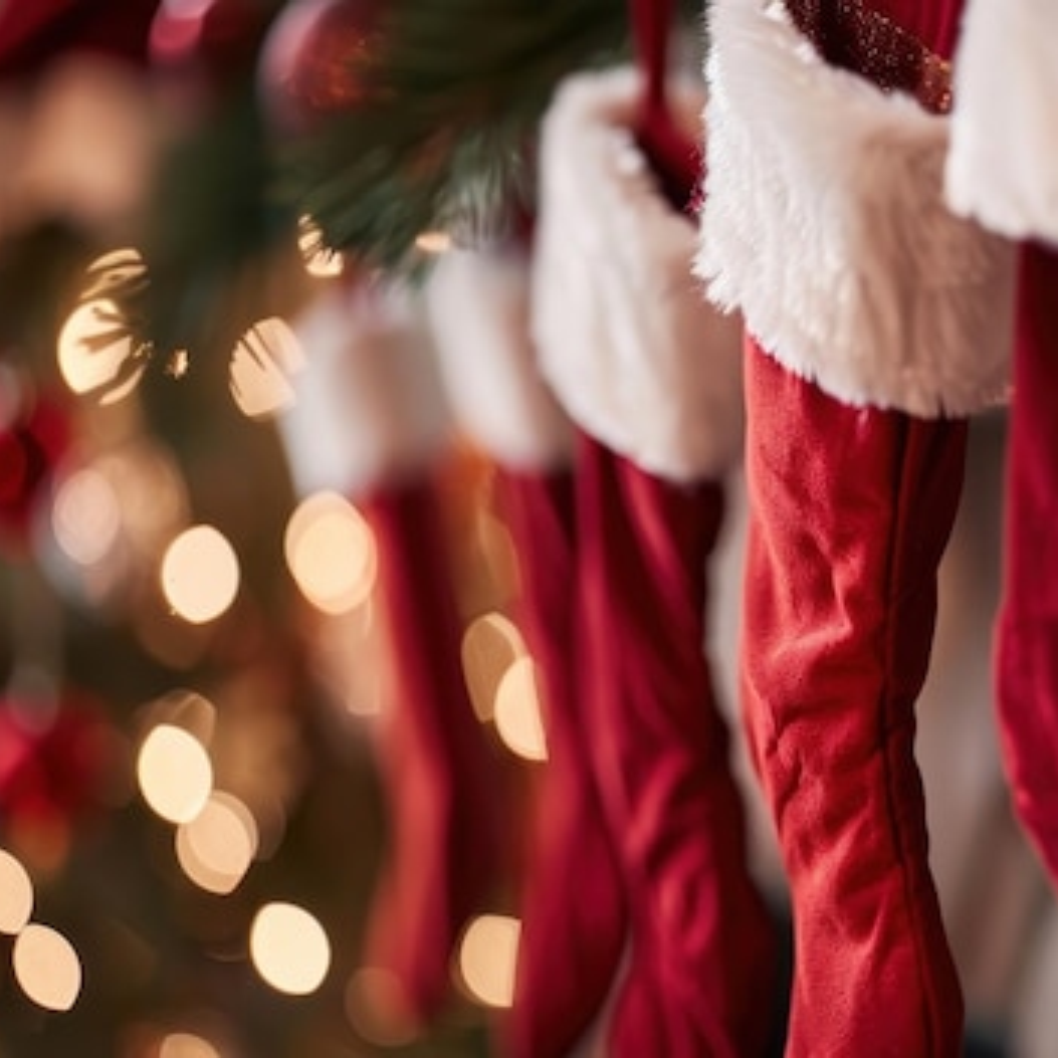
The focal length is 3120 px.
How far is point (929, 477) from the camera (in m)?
1.134
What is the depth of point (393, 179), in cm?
133.8
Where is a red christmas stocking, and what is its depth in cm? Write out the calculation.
Position in the image: (420, 613)
Opposite edges: (354, 287), (438, 1005)
Size in the image = √((438 - 354)² + (1005 - 287)²) = 723 px
True size ≈ 36.4 cm
Distance = focal length × true size / size in the image = 3120 × 36.4 / 723 = 157.1 cm
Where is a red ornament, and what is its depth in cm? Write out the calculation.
Position in the image: (4, 450)
Opposite edges: (1, 372), (10, 541)
Size in the image = √((10 - 1)² + (541 - 372)²) = 169 px
True size ≈ 9.8 cm
Distance = focal length × true size / size in the image = 3120 × 9.8 / 169 = 180.9 cm
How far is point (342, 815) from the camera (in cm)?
178.4
